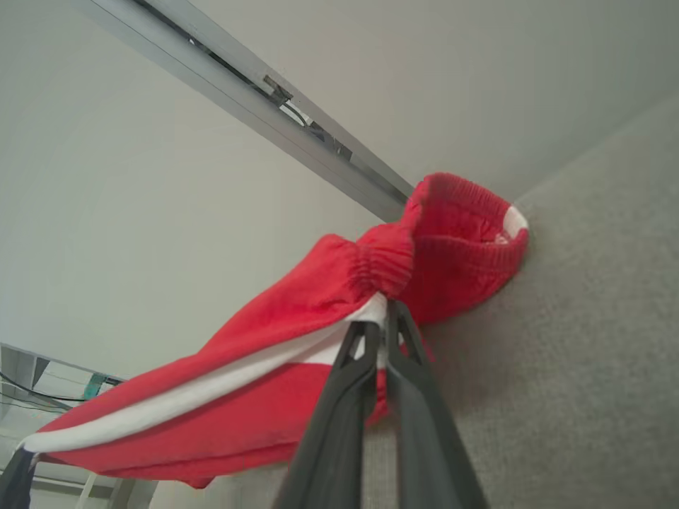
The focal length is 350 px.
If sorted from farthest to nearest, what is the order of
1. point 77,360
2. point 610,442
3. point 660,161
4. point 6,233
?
point 77,360
point 6,233
point 660,161
point 610,442

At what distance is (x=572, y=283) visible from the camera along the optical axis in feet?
0.455

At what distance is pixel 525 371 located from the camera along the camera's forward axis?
13.3 centimetres

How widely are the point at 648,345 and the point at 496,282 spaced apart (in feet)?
0.248

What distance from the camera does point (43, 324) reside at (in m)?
0.779

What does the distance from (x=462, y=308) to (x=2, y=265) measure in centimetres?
82.2

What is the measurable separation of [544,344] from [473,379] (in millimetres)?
37

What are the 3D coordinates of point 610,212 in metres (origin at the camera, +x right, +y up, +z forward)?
(0.121, 0.019, 0.144)

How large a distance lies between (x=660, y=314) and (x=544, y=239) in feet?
0.233

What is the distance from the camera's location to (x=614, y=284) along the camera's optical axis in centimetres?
12.3

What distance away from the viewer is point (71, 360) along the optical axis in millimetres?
869

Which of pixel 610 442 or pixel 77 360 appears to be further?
pixel 77 360

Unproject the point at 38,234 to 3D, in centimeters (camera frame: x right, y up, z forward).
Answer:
(-49.2, 3.2, 61.7)

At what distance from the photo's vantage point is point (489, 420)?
134 mm

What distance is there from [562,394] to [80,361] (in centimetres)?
105.1

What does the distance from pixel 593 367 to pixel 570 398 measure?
0.014 meters

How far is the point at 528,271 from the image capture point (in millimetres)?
164

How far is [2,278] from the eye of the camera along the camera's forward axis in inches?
27.08

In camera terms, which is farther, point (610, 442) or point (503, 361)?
point (503, 361)

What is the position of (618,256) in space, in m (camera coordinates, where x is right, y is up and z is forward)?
(0.112, 0.000, 0.128)

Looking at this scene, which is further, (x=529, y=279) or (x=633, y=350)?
(x=529, y=279)

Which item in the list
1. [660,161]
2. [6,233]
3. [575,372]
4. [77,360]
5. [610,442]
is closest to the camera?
[610,442]

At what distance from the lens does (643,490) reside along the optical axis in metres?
0.081
